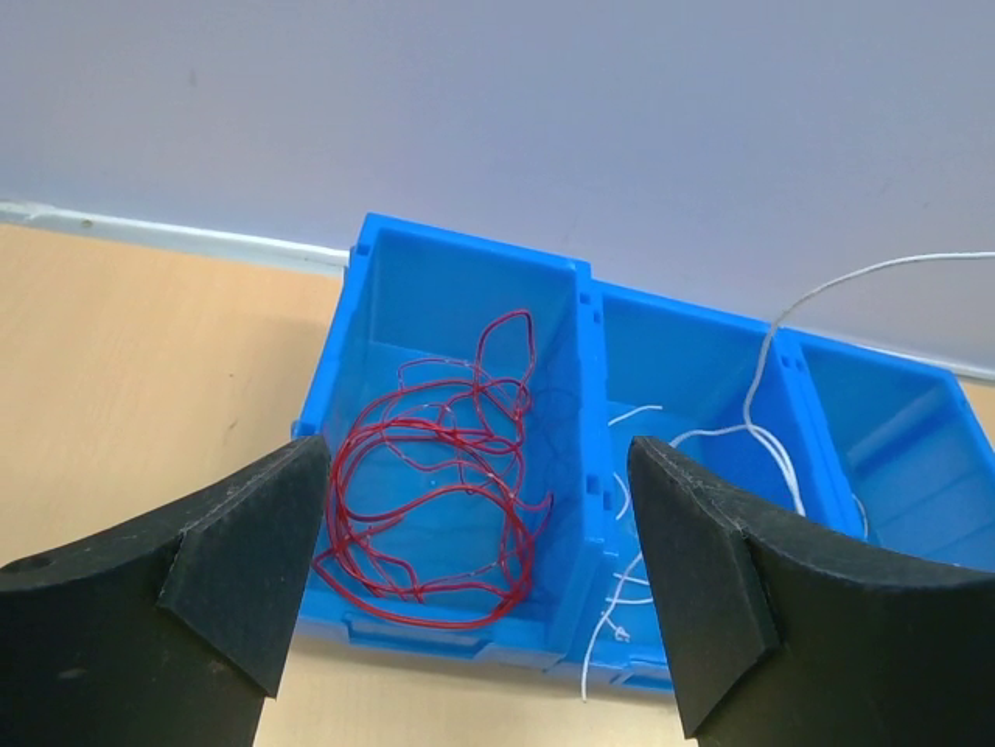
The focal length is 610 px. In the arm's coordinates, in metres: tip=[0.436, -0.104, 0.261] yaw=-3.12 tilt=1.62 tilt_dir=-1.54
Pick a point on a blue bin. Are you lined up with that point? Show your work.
Blue bin: pixel (423, 291)
Where the gripper would land if it went straight down: (371, 709)
Offset right in the image ≈ -0.007 m (measured parallel to the ground, though from here the point appears right of the landing spot)
Offset up in the image ≈ 0.239 m
Image right, in the arm's axes = (cos(yaw), sin(yaw)) = (cos(-3.12), sin(-3.12)) = (-1.000, -0.022)
Image up, in the arm's axes = (-sin(yaw), cos(yaw)) = (0.022, -1.000)
Move = offset right * image right + offset up * image up = -0.007 * (-1.000, -0.022) + 0.239 * (0.022, -1.000) = (0.012, -0.239) m
New position = tip + move = (0.436, -0.104) + (0.012, -0.239) = (0.448, -0.343) m
Distance to move = sqrt(0.012^2 + (-0.239)^2) = 0.239 m
Lined up (within 0.02 m)? 0.239 >= 0.02, so no
